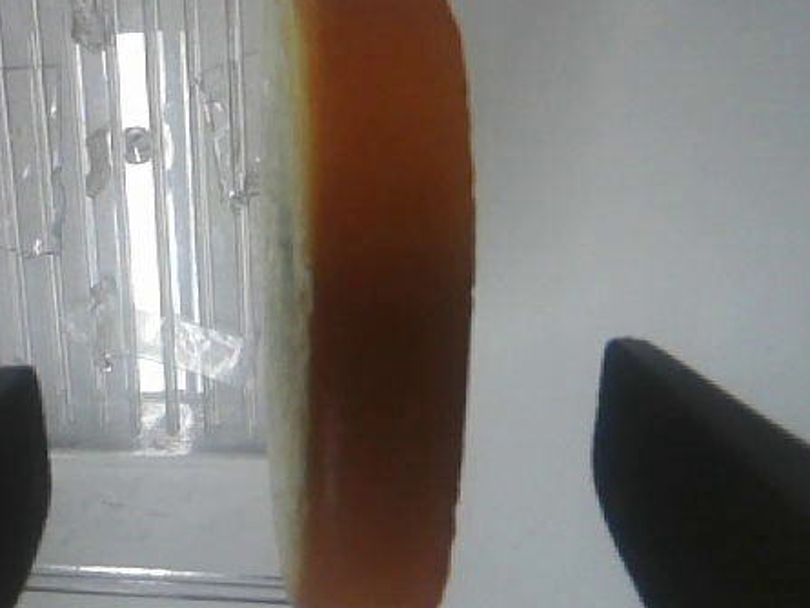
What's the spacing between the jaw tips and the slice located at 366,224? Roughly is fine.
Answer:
Around 3 cm.
